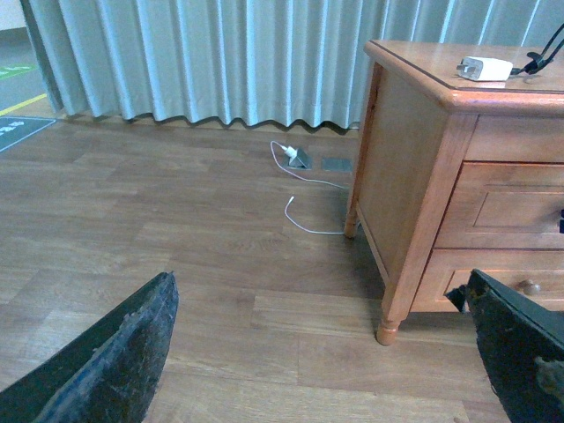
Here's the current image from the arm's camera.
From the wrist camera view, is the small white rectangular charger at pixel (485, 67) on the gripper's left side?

No

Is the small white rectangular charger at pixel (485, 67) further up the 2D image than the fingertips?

Yes

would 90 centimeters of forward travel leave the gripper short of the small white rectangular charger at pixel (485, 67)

No

